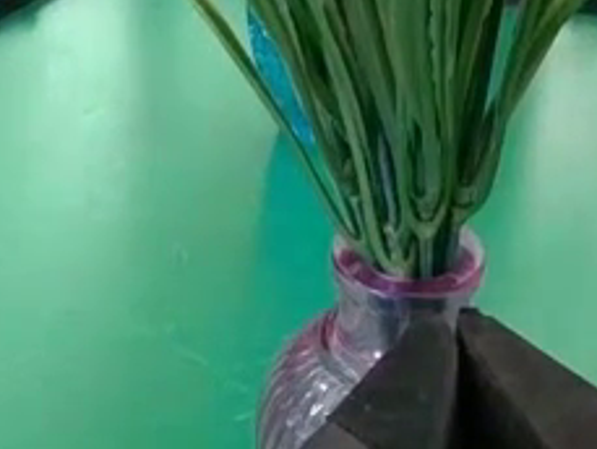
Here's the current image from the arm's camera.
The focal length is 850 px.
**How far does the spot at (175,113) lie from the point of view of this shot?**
The depth is 510 mm.

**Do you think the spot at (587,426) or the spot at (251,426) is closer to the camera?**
The nearer one is the spot at (587,426).

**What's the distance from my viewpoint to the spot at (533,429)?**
It's 72 mm away.

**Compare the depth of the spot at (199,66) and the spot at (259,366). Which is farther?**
the spot at (199,66)

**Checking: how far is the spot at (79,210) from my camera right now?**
I'd estimate 422 mm.

